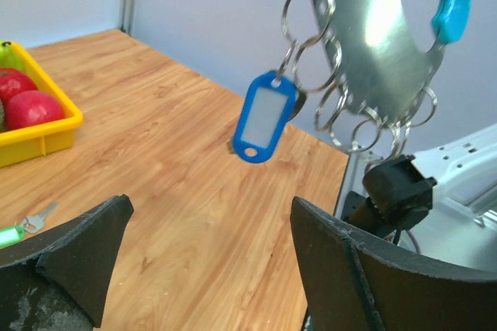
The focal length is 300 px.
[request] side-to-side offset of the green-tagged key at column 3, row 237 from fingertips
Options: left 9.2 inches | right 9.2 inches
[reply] left 9.2 inches
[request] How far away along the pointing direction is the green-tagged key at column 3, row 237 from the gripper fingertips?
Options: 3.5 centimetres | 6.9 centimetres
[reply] 6.9 centimetres
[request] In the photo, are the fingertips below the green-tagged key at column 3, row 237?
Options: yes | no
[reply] no
